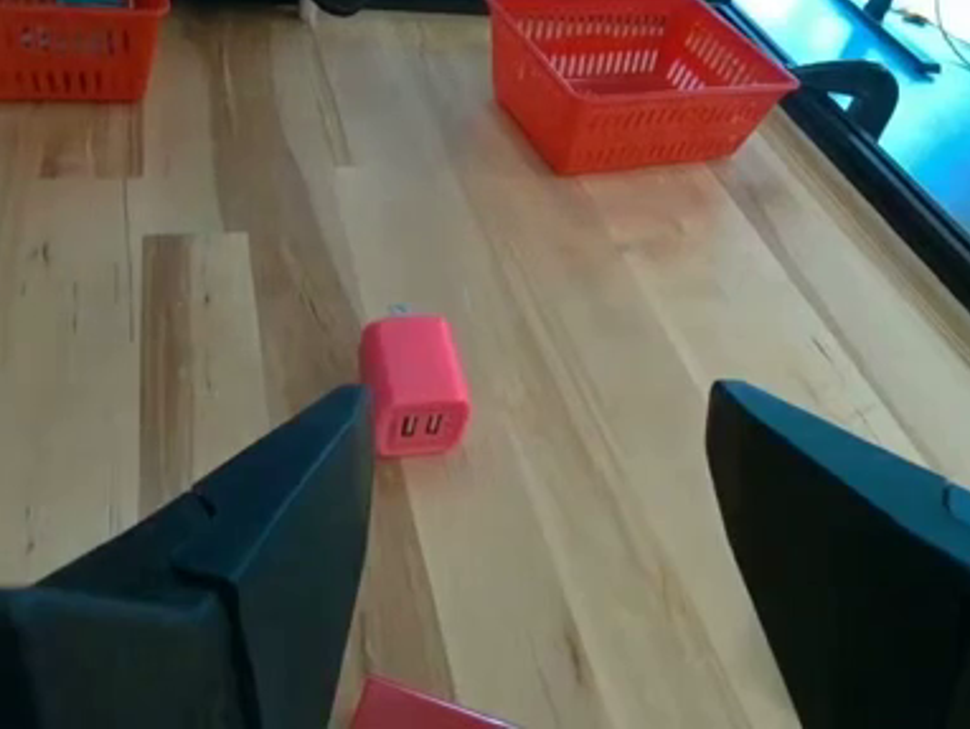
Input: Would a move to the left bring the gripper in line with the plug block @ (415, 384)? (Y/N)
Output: Y
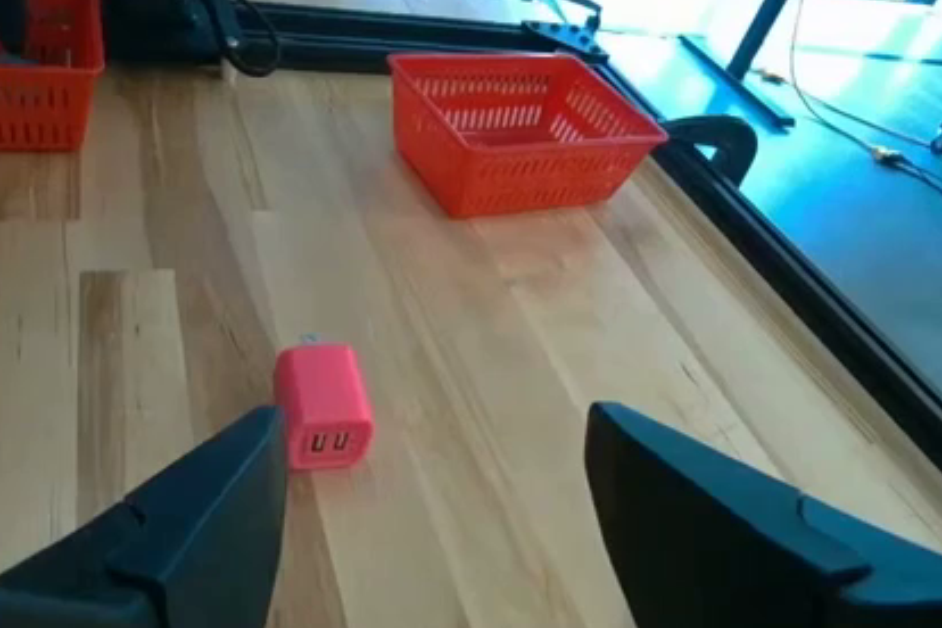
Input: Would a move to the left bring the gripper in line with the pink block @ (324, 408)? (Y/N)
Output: Y
